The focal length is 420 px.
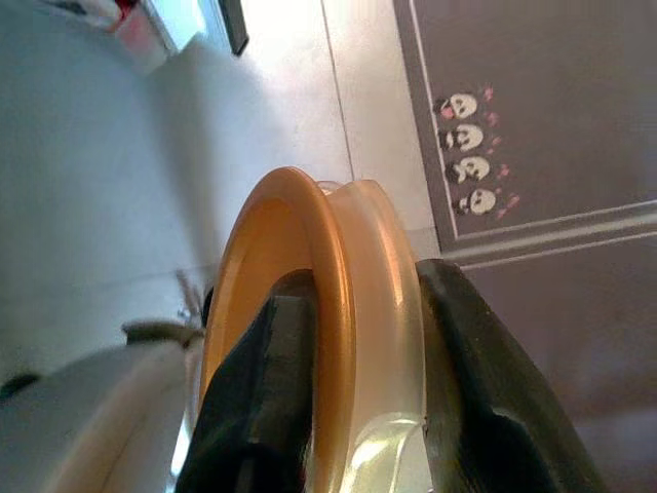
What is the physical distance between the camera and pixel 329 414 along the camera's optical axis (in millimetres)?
77

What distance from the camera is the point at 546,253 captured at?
0.641 metres

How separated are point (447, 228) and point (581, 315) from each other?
25.0 cm

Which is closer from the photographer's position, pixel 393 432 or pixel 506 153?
pixel 393 432

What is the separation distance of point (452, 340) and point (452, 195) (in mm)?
606

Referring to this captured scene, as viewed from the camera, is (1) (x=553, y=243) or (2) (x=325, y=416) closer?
(2) (x=325, y=416)

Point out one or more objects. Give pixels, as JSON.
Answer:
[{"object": "orange-lidded clear container", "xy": [330, 307]}]

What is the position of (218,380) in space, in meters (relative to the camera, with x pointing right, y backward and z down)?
(-0.017, -0.066, 0.022)

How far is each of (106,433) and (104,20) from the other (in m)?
0.483

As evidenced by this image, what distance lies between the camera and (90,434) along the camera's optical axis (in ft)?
0.541

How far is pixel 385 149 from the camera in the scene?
0.637m

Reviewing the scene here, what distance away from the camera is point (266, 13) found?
1.970ft

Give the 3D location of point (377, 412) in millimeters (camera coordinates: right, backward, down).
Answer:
(10, -80, 33)

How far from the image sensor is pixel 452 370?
0.218ft

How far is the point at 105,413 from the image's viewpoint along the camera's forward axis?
0.180 metres

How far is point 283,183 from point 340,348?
0.202 feet

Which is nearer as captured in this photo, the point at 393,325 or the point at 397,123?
the point at 393,325

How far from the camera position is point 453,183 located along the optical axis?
64.2 centimetres
